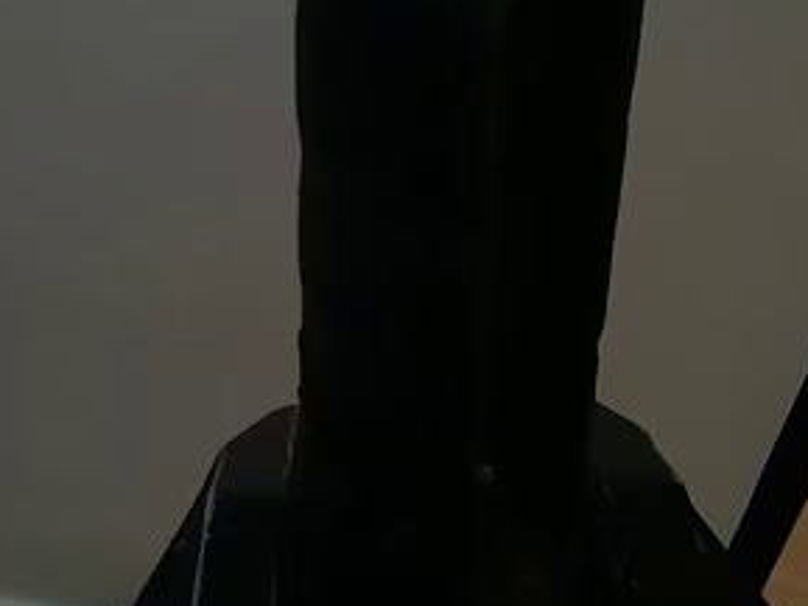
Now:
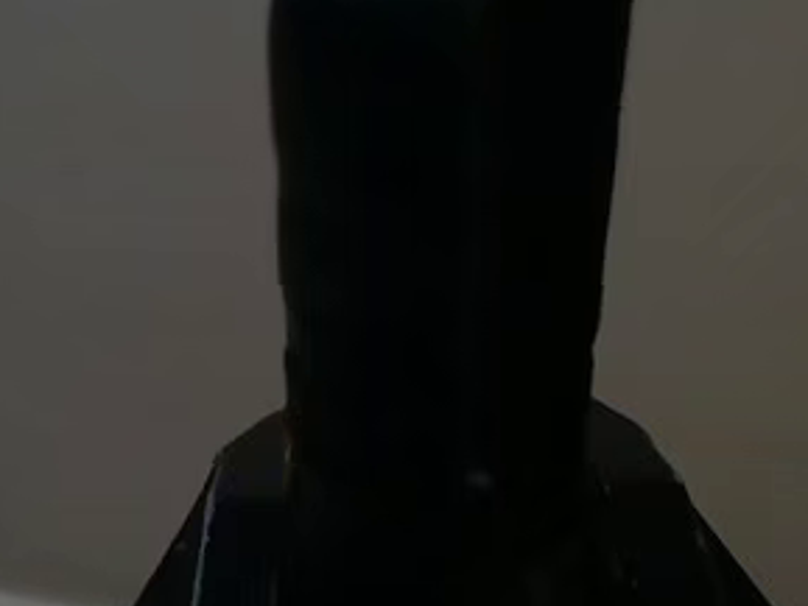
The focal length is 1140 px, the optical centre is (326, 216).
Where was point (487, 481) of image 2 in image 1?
on the gripper
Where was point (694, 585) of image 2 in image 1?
on the gripper
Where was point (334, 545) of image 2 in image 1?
on the gripper
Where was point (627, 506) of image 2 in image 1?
on the gripper
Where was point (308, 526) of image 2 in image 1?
on the gripper
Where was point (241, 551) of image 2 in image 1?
on the gripper
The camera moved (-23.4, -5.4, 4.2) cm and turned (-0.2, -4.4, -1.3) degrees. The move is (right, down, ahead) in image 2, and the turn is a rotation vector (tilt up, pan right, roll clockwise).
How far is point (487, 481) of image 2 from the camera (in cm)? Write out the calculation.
Match in image 1: it moves with the camera, so can't triangulate
Estimated depth ≈ 6.7 cm
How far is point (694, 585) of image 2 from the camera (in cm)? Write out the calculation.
Match in image 1: it moves with the camera, so can't triangulate
Estimated depth ≈ 7.1 cm
